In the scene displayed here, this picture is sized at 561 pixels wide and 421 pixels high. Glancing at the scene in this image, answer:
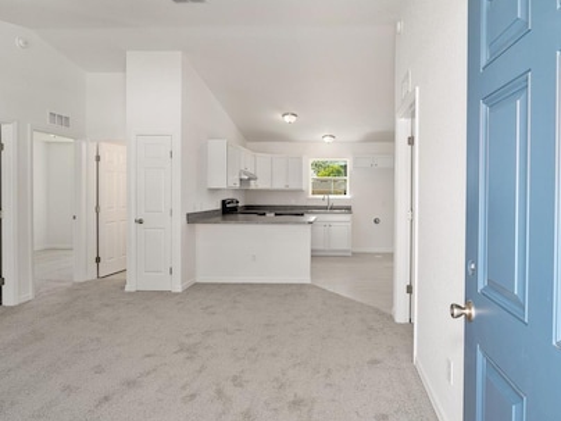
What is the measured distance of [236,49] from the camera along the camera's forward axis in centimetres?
528

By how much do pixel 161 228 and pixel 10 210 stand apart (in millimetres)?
1587

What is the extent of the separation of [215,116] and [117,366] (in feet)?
14.8

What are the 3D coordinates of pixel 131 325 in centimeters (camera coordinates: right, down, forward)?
(-140, 110, 421)

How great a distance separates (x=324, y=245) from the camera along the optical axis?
866cm

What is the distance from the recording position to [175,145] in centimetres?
545

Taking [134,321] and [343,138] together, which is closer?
[134,321]

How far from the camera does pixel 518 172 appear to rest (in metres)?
0.88

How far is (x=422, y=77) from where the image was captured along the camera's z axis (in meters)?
2.75

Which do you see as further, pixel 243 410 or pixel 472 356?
pixel 243 410

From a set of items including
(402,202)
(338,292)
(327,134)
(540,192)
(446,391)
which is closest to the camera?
(540,192)

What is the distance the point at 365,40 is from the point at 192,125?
2.60m

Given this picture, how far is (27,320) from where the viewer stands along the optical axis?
178 inches

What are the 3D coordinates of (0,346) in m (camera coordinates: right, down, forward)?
(-2.28, 1.12, 3.76)

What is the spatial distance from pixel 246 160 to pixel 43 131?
10.6 ft

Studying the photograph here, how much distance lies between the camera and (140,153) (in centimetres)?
552

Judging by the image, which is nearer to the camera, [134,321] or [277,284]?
[134,321]

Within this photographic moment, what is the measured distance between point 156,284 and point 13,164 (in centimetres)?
210

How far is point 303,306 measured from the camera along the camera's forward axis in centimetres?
467

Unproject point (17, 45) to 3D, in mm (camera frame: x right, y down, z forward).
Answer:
(-2920, -1873, 4986)

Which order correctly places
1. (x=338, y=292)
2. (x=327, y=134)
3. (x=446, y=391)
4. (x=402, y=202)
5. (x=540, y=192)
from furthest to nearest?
(x=327, y=134), (x=338, y=292), (x=402, y=202), (x=446, y=391), (x=540, y=192)

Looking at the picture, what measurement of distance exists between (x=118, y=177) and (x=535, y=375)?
6.75m

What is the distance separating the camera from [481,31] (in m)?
1.10
